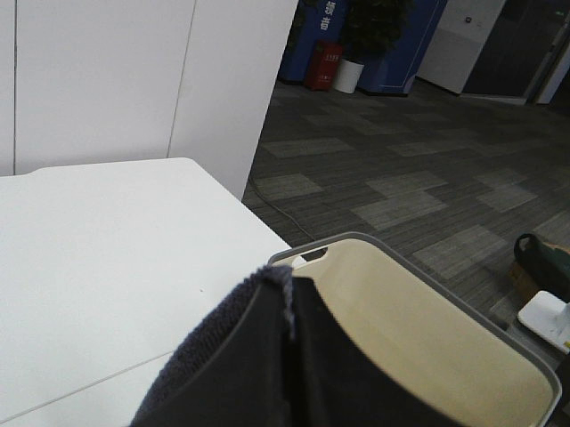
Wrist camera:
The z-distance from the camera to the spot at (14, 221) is 85.7 centimeters.
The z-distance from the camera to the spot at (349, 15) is 544.6 centimeters.
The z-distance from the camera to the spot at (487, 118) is 653.0 centimeters.
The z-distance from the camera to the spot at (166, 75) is 119.5 centimeters.
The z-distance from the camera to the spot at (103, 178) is 108.2 centimeters.
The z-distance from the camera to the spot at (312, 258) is 69.7 centimeters.
